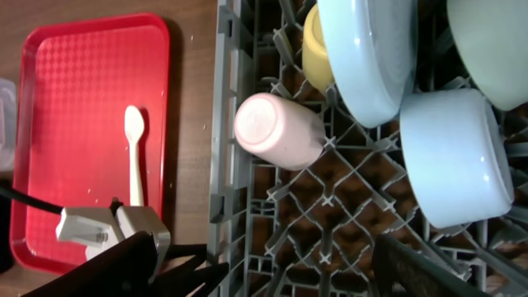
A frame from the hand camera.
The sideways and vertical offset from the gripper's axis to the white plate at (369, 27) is 6 cm right and 7 cm up.
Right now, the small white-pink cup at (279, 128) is 15 cm from the gripper tips.
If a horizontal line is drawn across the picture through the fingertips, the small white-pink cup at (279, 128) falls above it.
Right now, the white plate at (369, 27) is 14 cm from the gripper tips.
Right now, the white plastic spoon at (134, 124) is 36 cm from the gripper tips.
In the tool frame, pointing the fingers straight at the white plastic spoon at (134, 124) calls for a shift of 19 cm left and 6 cm down.
